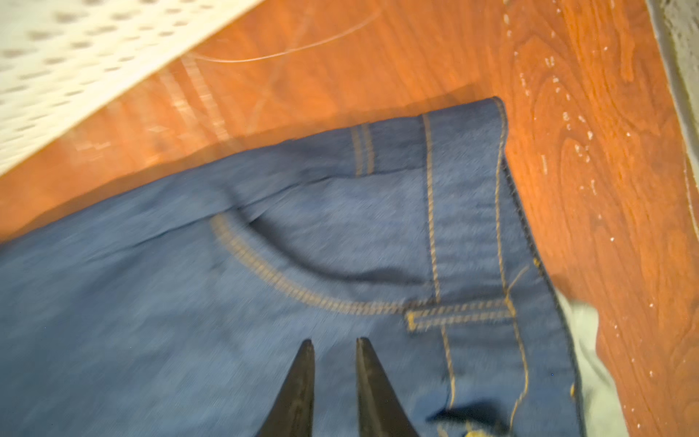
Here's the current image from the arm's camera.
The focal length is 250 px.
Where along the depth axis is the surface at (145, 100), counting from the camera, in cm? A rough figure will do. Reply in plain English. Relative to the camera, the surface at (145, 100) sits at a depth of 15cm.
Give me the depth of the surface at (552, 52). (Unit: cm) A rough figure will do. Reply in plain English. The distance from the camera to the surface at (552, 52) is 15cm.
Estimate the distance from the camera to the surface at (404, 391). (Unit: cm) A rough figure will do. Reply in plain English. The image puts the surface at (404, 391) at a depth of 15cm.
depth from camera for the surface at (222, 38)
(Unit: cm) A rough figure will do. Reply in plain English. The distance from the camera to the surface at (222, 38) is 15cm.
